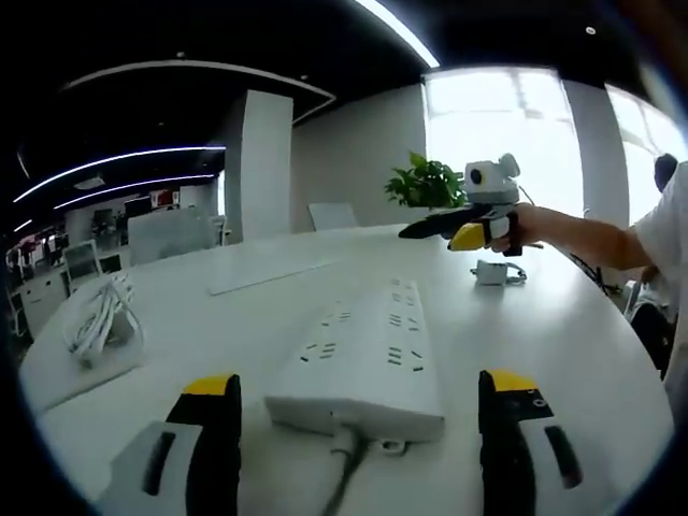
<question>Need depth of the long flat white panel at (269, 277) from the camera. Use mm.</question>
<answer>370 millimeters.</answer>
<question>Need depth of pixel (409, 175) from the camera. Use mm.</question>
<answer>860 millimeters.</answer>
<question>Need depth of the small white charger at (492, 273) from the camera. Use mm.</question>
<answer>316 millimeters.</answer>
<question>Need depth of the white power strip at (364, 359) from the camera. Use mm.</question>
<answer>114 millimeters.</answer>
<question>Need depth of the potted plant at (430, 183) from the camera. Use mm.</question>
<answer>818 millimeters.</answer>
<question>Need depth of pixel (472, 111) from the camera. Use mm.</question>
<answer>1742 millimeters.</answer>
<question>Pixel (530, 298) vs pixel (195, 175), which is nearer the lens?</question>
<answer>Pixel (530, 298).</answer>
